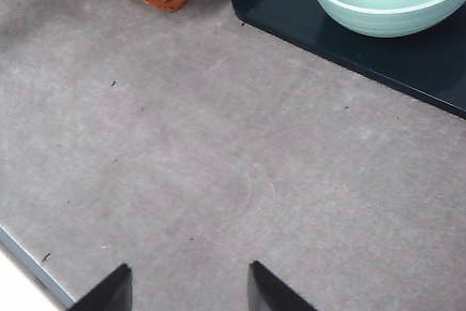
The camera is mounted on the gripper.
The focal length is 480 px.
Q1. For the tray at (461, 65) to come late in a sideways sweep across the picture, which side should the sweep start on, left or right?
A1. left

Q2. Would a gripper entering from the left border of the photo reach the tray at (461, 65) sooner than one entering from the right border?
A2. no

